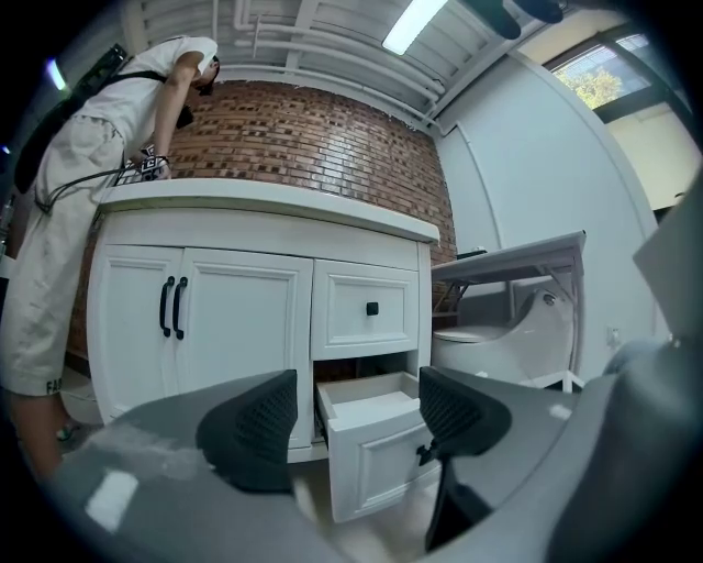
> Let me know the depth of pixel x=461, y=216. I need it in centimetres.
105.8 cm.
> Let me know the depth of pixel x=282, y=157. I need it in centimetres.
76.9 cm.
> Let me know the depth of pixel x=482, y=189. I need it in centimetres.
89.9 cm.
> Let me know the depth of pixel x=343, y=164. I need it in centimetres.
88.5 cm.
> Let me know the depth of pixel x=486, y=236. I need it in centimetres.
91.1 cm.
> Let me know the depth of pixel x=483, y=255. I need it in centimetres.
48.6 cm.
